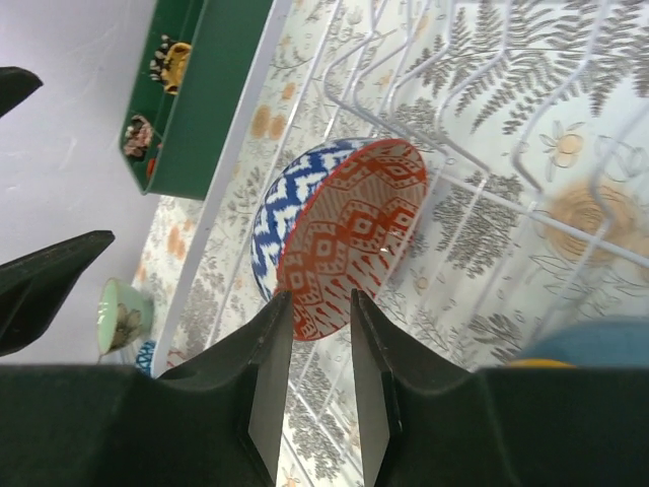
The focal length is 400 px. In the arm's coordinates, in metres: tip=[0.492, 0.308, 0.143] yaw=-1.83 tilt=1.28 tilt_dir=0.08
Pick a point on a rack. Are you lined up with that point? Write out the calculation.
Rack: pixel (549, 66)
Where the gripper would land if lowered straight down: (479, 317)
Gap right in the image ≈ 0.057 m
Gap up in the image ≈ 0.133 m
Image right, in the arm's axes = (cos(yaw), sin(yaw)) = (cos(-1.83), sin(-1.83)) = (-0.256, -0.967)
Image up, in the arm's axes = (-sin(yaw), cos(yaw)) = (0.967, -0.256)
Move = gap right × image right + gap up × image up = 0.057 × (-0.256, -0.967) + 0.133 × (0.967, -0.256) = (0.114, -0.089) m
New position = tip + move = (0.492, 0.308) + (0.114, -0.089) = (0.606, 0.219) m
Distance to move = √(0.114² + (-0.089)²) = 0.145 m
Lined up (within 0.02 m)? 0.145 ≥ 0.02, so no
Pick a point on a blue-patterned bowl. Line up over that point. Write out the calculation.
Blue-patterned bowl: pixel (300, 180)
Where the gripper would land if lowered straight down: (479, 317)
Gap right in the image ≈ -0.026 m
Gap up in the image ≈ 0.059 m
Image right, in the arm's axes = (cos(yaw), sin(yaw)) = (cos(-1.83), sin(-1.83)) = (-0.256, -0.967)
Image up, in the arm's axes = (-sin(yaw), cos(yaw)) = (0.967, -0.256)
Move = gap right × image right + gap up × image up = -0.026 × (-0.256, -0.967) + 0.059 × (0.967, -0.256) = (0.064, 0.010) m
New position = tip + move = (0.492, 0.308) + (0.064, 0.010) = (0.556, 0.318) m
Distance to move = √(0.064² + 0.010²) = 0.065 m
Already lined up (within 0.02 m)? 0.065 ≥ 0.02, so no
